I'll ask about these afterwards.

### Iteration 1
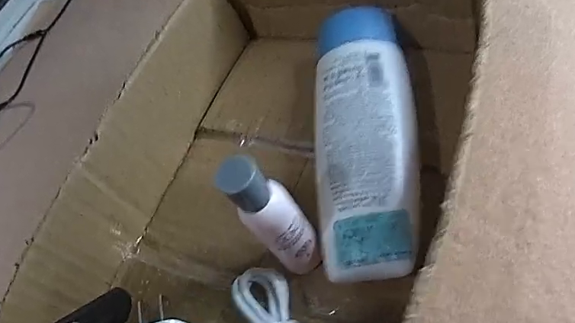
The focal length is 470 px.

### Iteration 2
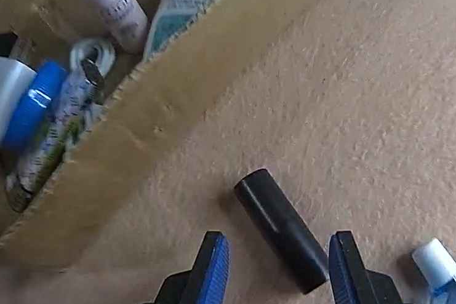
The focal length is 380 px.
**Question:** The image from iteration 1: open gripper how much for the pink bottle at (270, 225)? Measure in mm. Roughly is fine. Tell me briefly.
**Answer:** Close to 21 mm.

